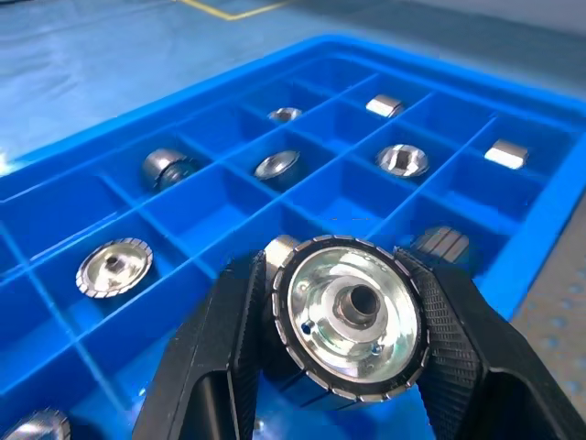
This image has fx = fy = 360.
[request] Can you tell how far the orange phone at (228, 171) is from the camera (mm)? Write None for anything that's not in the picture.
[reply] None
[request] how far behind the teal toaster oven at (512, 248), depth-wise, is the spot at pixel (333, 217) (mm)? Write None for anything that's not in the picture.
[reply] None
[request] Locate a metal roller with one point. Write None for anything that's not in the picture.
[reply] (352, 313)
